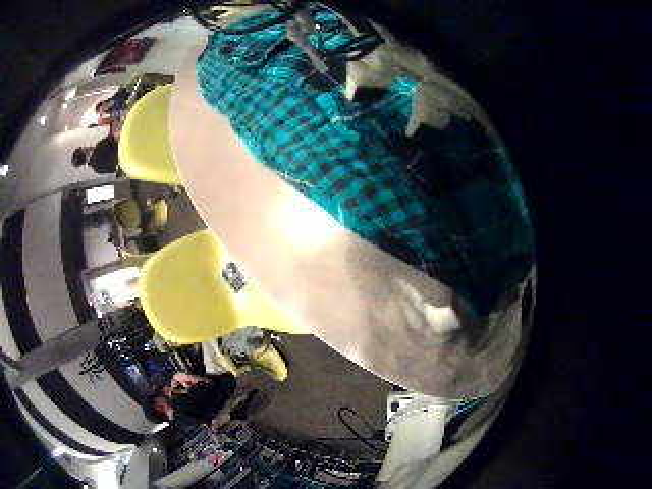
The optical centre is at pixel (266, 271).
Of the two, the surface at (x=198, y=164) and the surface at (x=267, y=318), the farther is the surface at (x=267, y=318).
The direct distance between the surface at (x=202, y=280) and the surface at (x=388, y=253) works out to 71.6 cm.
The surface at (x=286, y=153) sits 8.1 cm from the camera.
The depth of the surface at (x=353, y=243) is 8.3 cm.
